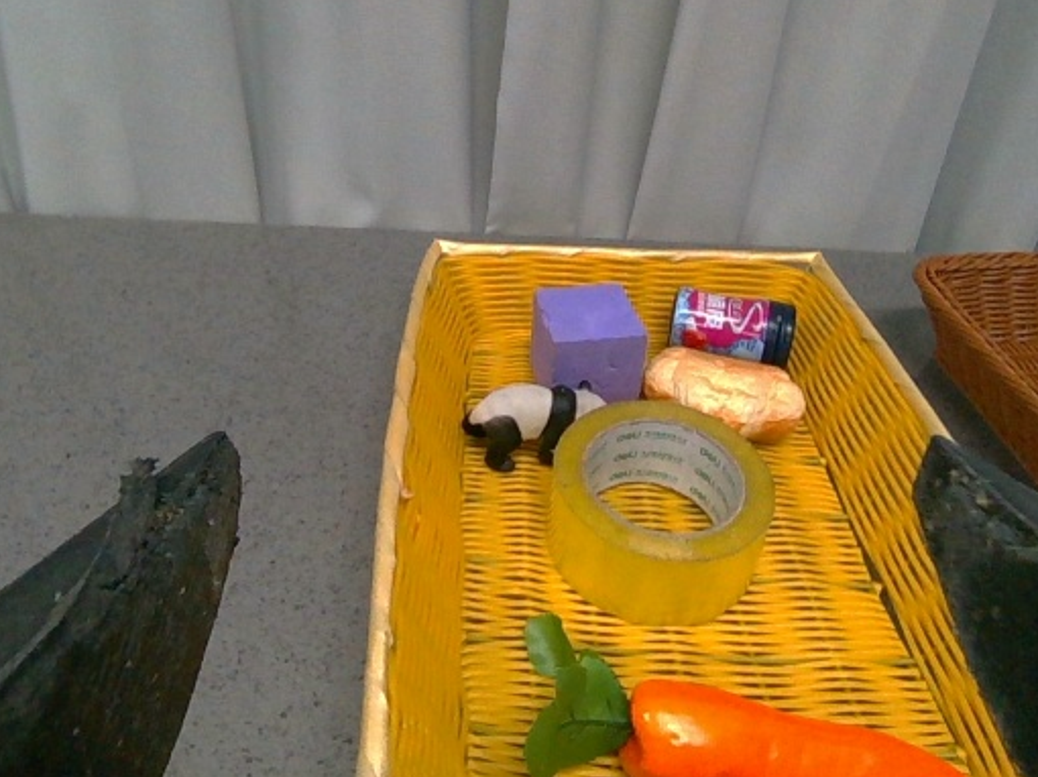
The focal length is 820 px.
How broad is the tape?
4.1 in.
